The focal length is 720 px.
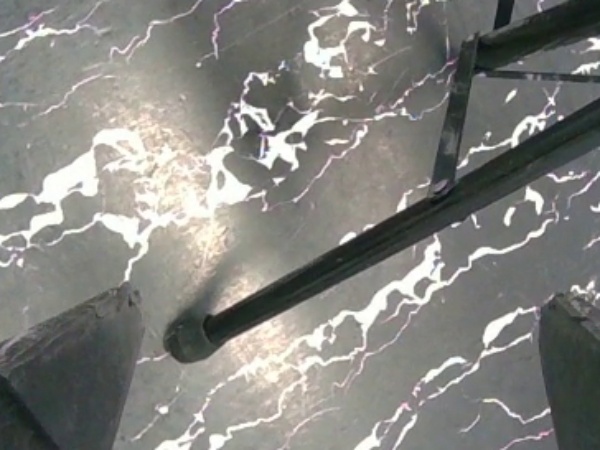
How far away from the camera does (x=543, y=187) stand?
41.0 centimetres

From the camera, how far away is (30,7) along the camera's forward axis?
12.82 inches

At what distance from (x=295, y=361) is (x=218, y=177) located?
0.330 ft

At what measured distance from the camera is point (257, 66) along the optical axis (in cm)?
35.7

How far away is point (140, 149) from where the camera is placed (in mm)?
341

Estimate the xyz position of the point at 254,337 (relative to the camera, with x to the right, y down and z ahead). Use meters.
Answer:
(-0.022, 0.056, 0.359)

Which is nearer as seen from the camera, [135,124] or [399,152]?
[135,124]

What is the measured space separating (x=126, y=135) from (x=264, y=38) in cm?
8.3

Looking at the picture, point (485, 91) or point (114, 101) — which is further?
point (485, 91)

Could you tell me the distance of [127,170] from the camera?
34.0cm

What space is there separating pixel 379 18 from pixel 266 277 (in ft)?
0.489

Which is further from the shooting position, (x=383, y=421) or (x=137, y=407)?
(x=383, y=421)

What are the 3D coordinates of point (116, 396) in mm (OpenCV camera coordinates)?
(-34, 33, 140)

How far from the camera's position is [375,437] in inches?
14.97

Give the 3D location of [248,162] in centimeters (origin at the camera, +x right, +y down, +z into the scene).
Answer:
(-2.5, -3.1, 35.6)

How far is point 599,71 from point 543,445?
230 millimetres

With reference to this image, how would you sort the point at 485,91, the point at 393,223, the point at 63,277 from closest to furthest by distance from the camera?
the point at 393,223 < the point at 63,277 < the point at 485,91

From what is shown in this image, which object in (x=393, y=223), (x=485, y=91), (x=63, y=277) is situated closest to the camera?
(x=393, y=223)

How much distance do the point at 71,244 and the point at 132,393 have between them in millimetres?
74

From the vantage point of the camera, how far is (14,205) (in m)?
0.326

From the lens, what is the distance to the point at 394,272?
382 millimetres

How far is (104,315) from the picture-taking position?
13.3 centimetres

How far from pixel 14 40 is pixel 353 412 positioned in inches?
9.50
